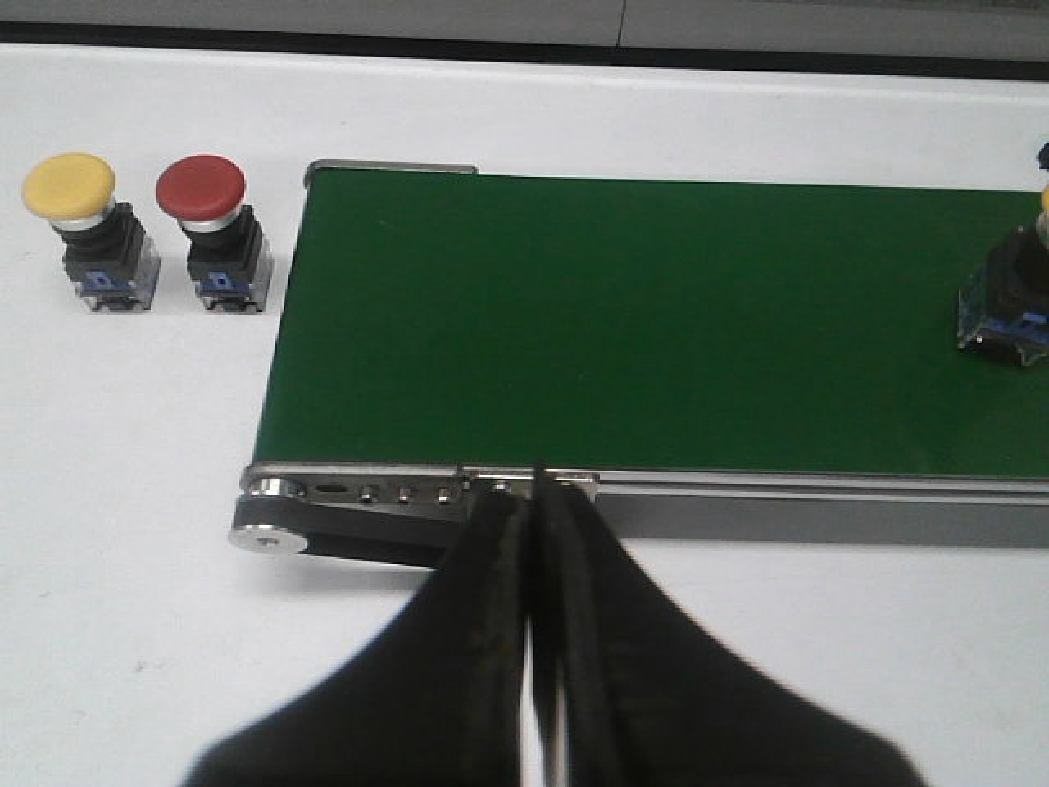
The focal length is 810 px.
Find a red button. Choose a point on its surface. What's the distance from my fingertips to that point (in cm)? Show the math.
Where the fingertips would meet: pixel (523, 590), depth: about 11.6 cm
Red button: pixel (202, 187), depth: about 36.0 cm
Ahead = object depth - fingertip depth = 36.0 - 11.6 = 24.4 cm
Right of the fingertips: about -14.3 cm
Down from the fingertips: about -10.9 cm
Straight-line distance = sqrt(ahead^2 + right^2 + down^2) = sqrt(24.4^2 + (-14.3)^2 + (-10.9)^2) = 30.3 cm
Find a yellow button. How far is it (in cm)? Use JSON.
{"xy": [68, 187], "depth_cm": 35.6}
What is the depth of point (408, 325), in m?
0.33
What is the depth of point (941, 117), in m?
0.52
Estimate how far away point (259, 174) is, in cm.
46.6
